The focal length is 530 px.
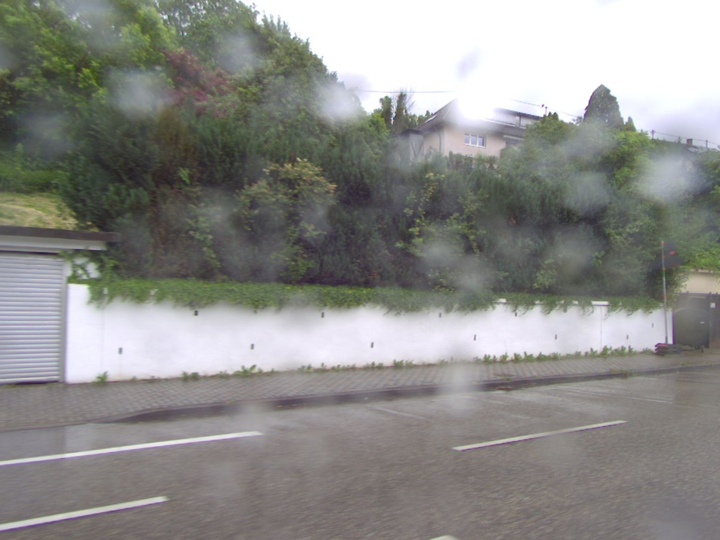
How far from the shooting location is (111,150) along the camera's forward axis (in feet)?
31.4

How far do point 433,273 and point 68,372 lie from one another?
8.17 metres

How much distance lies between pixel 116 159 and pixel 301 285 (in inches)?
168

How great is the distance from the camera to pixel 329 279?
1225 centimetres

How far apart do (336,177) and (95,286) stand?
5.51 meters

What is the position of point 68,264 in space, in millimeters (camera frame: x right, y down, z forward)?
(-5175, -91, 9255)

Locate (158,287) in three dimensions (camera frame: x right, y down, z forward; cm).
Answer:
(-373, 30, 972)

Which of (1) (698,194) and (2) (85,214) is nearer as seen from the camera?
(2) (85,214)

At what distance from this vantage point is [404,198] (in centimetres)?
1289

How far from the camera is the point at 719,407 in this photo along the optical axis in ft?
26.3

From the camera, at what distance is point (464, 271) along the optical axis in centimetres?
1423

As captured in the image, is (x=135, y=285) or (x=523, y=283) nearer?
(x=135, y=285)

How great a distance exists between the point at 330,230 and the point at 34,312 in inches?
236

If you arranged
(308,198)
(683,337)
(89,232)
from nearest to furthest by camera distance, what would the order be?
(89,232), (308,198), (683,337)

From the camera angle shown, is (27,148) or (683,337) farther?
(27,148)

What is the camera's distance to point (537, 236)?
51.5 feet

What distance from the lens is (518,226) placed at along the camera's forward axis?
1534cm

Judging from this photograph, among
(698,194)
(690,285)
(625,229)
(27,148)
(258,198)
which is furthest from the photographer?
(698,194)

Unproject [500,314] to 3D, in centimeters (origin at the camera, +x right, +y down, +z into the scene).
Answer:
(375, 115, 1445)

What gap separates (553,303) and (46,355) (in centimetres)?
1280

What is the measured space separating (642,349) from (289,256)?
1226cm

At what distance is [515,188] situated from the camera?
49.7 ft

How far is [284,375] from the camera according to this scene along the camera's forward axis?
1105cm
